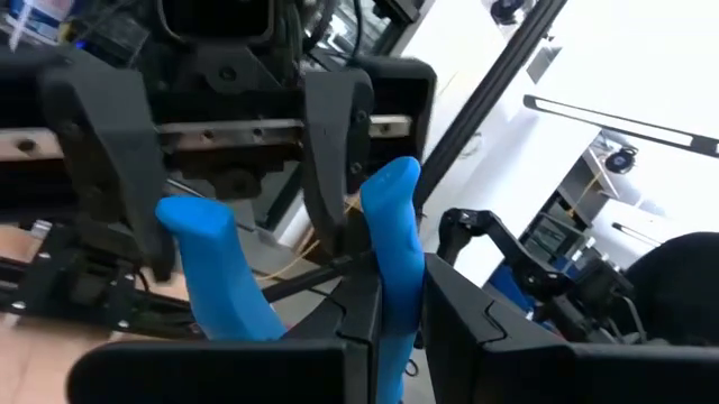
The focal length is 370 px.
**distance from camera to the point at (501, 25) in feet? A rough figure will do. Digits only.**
9

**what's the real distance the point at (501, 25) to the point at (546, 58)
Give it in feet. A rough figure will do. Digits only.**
2

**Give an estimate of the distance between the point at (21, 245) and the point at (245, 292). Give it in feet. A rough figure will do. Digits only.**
2

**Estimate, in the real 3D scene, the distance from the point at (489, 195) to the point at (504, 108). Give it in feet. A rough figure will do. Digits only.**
2

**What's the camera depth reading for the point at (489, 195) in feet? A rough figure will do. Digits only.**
8

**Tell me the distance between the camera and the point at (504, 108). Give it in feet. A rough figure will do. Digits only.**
8

